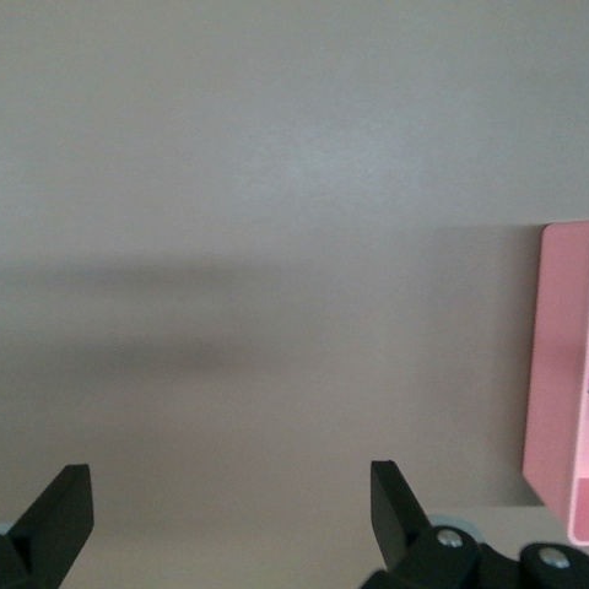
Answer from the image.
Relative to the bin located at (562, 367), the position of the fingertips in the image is lower.
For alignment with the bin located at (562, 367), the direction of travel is right.
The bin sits 473 mm from the camera.
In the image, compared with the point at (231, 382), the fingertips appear lower.
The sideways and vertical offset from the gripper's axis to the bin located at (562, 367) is 313 mm to the right and 47 mm down.
